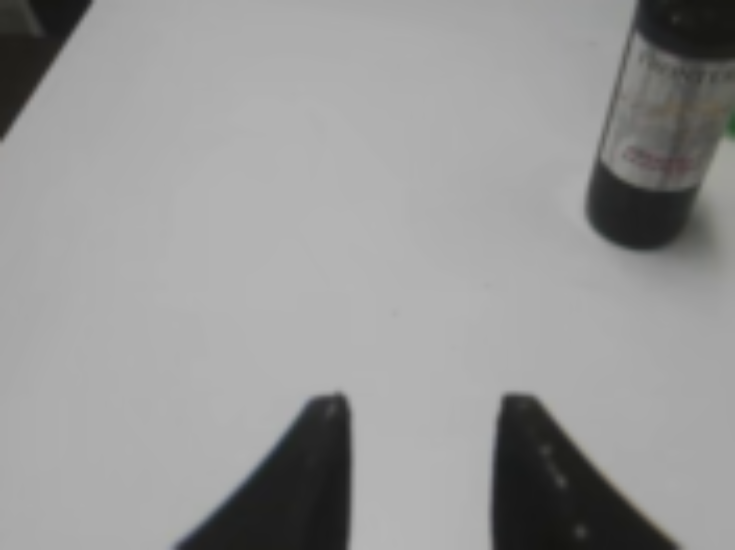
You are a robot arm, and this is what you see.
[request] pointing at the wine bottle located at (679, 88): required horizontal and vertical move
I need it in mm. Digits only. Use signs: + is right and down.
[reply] (+120, -9)
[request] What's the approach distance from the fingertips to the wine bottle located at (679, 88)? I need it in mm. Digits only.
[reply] 272
